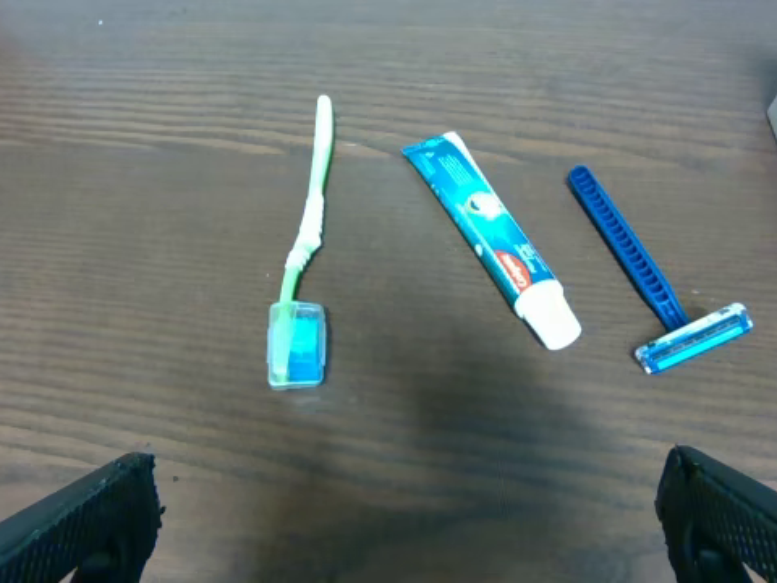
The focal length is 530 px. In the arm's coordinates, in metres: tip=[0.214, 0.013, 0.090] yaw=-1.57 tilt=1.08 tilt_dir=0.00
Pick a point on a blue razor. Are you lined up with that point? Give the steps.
Blue razor: pixel (696, 337)
Where the gripper would land if lowered vertically: (394, 567)
Error right in the image: about 0.123 m
Error up in the image: about 0.083 m
Image right, in the arm's axes = (cos(yaw), sin(yaw)) = (cos(-1.57), sin(-1.57)) = (0.001, -1.000)
Image up, in the arm's axes = (-sin(yaw), cos(yaw)) = (1.000, 0.001)
Move = error right * image right + error up * image up = 0.123 * (0.001, -1.000) + 0.083 * (1.000, 0.001) = (0.083, -0.123) m
New position = tip + move = (0.214, 0.013) + (0.083, -0.123) = (0.297, -0.110) m
Distance to move = sqrt(0.083^2 + (-0.123)^2) = 0.148 m
Lined up (within 0.02 m)? 0.148 >= 0.02, so no
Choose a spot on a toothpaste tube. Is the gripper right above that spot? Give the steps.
Toothpaste tube: pixel (442, 161)
Where the gripper would land if lowered vertically: (394, 567)
Error right in the image: about 0.023 m
Error up in the image: about 0.184 m
Image right, in the arm's axes = (cos(yaw), sin(yaw)) = (cos(-1.57), sin(-1.57)) = (0.001, -1.000)
Image up, in the arm's axes = (-sin(yaw), cos(yaw)) = (1.000, 0.001)
Move = error right * image right + error up * image up = 0.023 * (0.001, -1.000) + 0.184 * (1.000, 0.001) = (0.184, -0.023) m
New position = tip + move = (0.214, 0.013) + (0.184, -0.023) = (0.398, -0.010) m
Distance to move = sqrt(0.184^2 + (-0.023)^2) = 0.185 m
Lined up (within 0.02 m)? 0.185 >= 0.02, so no
